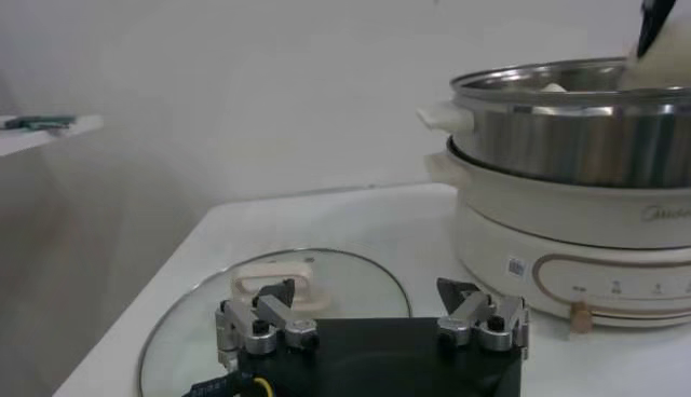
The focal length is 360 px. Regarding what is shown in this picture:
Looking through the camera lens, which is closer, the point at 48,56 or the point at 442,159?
the point at 442,159

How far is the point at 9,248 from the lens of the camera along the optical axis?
29.52 inches

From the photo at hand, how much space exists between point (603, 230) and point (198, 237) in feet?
1.83

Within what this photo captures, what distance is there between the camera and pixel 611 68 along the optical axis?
1.491 ft

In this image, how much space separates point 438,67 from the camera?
63.0 cm

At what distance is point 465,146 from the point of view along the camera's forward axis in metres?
0.37

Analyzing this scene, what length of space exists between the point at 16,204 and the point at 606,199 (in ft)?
3.22

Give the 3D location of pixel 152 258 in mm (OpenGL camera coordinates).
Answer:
(-429, -123, -771)

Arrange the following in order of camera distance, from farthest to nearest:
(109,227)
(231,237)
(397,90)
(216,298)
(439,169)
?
(109,227)
(397,90)
(231,237)
(216,298)
(439,169)

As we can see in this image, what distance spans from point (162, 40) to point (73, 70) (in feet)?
0.57

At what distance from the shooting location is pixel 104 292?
0.80 meters

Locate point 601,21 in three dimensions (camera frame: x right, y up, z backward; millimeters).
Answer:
(437, 312, -606)

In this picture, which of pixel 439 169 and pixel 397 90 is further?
pixel 397 90

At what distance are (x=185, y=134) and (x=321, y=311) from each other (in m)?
0.47

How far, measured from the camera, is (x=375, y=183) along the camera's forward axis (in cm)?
71.4

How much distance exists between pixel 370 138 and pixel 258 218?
25.7 centimetres

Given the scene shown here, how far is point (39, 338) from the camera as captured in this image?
84.3 centimetres

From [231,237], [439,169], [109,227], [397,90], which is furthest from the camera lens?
[109,227]

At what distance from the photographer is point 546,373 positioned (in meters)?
0.30

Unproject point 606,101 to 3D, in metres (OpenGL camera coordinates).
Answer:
(0.184, 0.071, -0.251)

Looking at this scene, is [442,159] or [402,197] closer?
[442,159]

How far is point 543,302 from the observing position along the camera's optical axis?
0.34 metres

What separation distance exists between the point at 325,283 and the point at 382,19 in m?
0.45
